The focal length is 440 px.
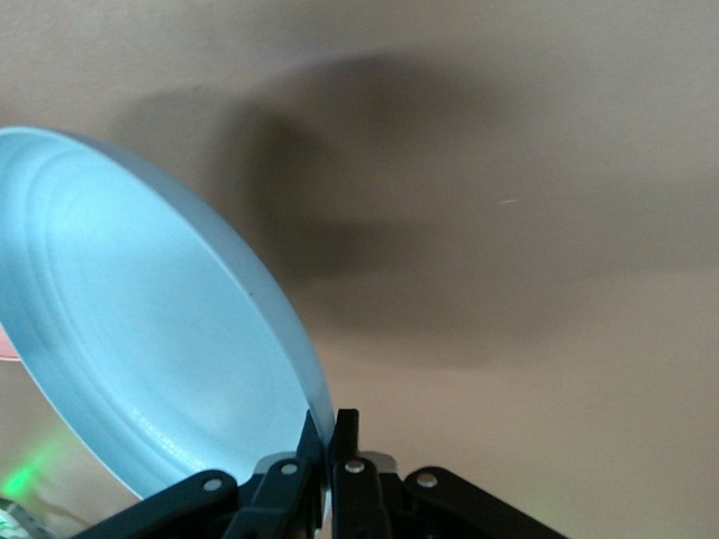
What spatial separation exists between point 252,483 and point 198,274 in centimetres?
8.2

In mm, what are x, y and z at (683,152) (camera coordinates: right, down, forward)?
(145, -54, 194)

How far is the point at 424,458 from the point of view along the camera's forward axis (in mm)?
376

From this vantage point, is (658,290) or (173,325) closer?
(173,325)

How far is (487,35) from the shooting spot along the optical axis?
0.619 feet

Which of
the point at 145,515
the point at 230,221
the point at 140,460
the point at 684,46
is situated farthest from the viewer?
the point at 230,221

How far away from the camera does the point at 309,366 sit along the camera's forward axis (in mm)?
133

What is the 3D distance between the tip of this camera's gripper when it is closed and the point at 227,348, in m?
0.056

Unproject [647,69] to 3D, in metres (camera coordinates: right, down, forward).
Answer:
(0.120, -0.085, 0.181)

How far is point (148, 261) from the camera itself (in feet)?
0.565

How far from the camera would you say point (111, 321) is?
0.647ft

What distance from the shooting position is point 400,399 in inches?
13.45

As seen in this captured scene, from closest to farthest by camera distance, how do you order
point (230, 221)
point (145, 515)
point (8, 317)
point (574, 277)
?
1. point (145, 515)
2. point (8, 317)
3. point (574, 277)
4. point (230, 221)

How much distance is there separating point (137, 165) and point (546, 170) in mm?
181

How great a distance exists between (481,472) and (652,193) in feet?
0.881

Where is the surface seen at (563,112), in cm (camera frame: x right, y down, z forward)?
(9.2, -7.3, 19.8)

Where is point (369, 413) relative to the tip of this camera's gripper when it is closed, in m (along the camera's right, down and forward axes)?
(0.016, 0.059, 0.198)

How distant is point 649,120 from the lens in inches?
7.51

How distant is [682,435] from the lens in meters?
0.288

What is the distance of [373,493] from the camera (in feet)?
0.336

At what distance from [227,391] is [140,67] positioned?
0.601ft

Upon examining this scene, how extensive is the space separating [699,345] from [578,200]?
0.387ft

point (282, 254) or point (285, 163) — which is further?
point (282, 254)

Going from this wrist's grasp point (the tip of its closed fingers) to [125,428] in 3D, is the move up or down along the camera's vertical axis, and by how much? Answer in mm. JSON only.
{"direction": "down", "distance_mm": 21}

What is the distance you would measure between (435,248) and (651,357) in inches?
5.75

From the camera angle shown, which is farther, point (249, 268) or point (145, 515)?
point (249, 268)

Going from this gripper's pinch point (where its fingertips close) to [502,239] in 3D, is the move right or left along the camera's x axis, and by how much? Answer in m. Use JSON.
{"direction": "right", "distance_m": 0.089}
